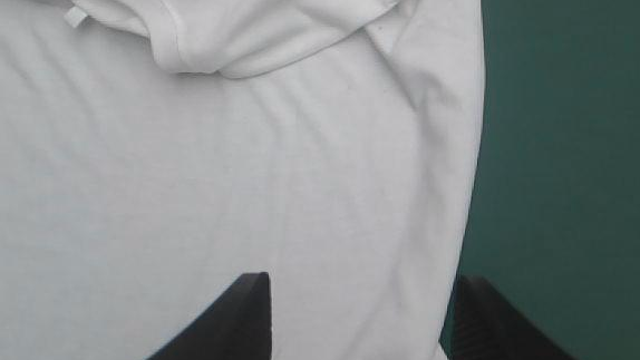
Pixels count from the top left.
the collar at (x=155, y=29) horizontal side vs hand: Left.
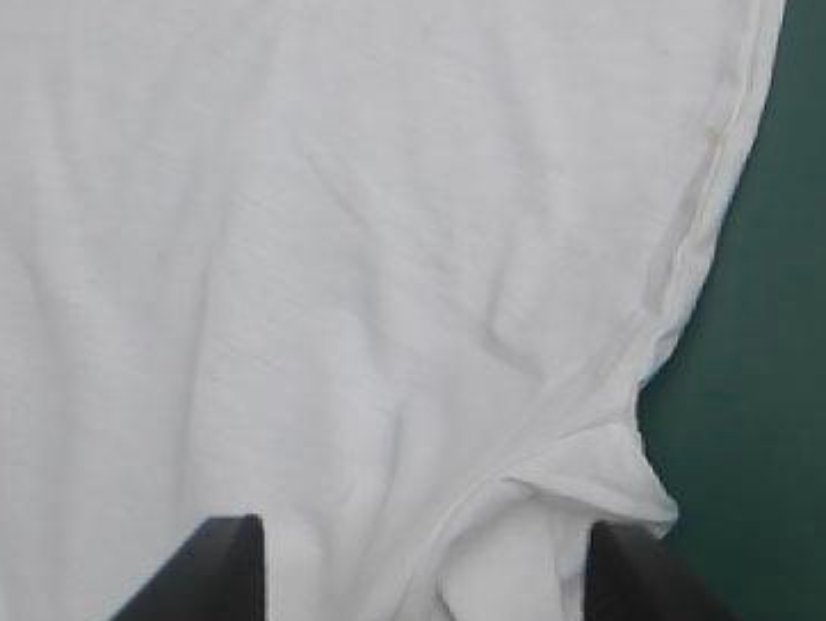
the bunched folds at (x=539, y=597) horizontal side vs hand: Right.
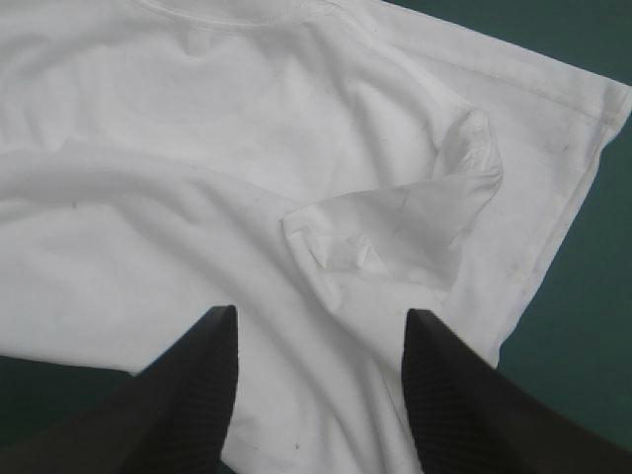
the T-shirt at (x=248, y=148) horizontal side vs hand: Left.
